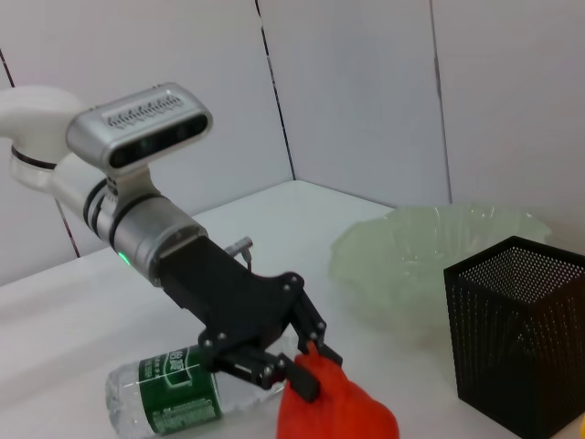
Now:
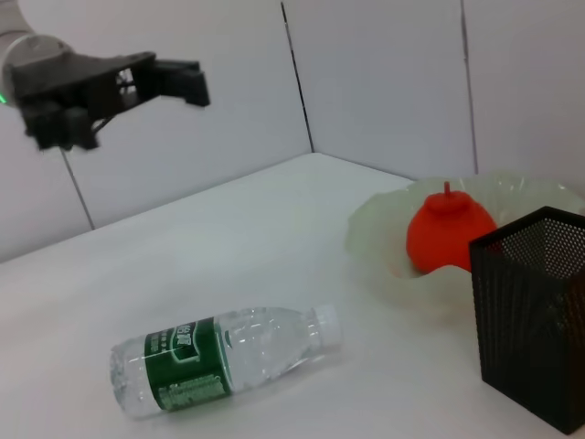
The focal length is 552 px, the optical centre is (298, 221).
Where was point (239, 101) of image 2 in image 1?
[222, 131]
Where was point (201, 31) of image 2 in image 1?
[186, 65]
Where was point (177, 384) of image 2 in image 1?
[170, 408]
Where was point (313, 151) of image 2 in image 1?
[294, 179]
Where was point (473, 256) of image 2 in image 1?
[449, 283]
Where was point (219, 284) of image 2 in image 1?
hidden
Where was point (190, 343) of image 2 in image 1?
[183, 368]
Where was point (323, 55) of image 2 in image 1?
[304, 88]
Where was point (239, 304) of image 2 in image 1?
hidden
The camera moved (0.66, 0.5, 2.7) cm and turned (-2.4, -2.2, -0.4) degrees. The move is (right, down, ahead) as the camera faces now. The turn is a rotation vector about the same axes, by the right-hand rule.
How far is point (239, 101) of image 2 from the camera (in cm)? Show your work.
Match in image 1: (222, 131)
Lens distortion: small
Corrected for the turn = (222, 131) rotated by (2.4, 2.2, 0.4) degrees = (244, 107)
Shift in y = 107 - 101 = 6 px, too small to triangulate
Estimated depth ≈ 93.4 cm
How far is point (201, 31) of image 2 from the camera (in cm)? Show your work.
Match in image 1: (186, 65)
Lens distortion: small
Corrected for the turn = (186, 65) rotated by (2.4, 2.2, 0.4) degrees = (208, 40)
Shift in y = 40 - 31 = 9 px, too small to triangulate
Estimated depth ≈ 87.5 cm
